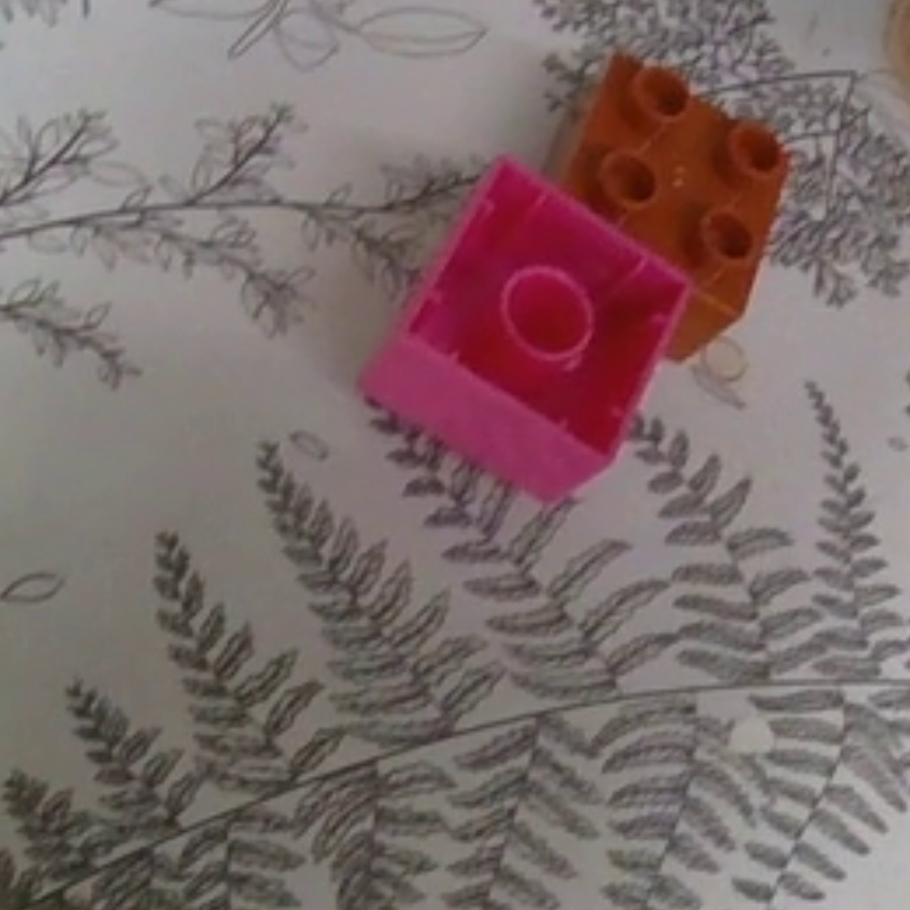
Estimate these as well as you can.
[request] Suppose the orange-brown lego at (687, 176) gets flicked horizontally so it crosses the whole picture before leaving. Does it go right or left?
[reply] left
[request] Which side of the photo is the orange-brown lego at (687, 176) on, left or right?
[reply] right
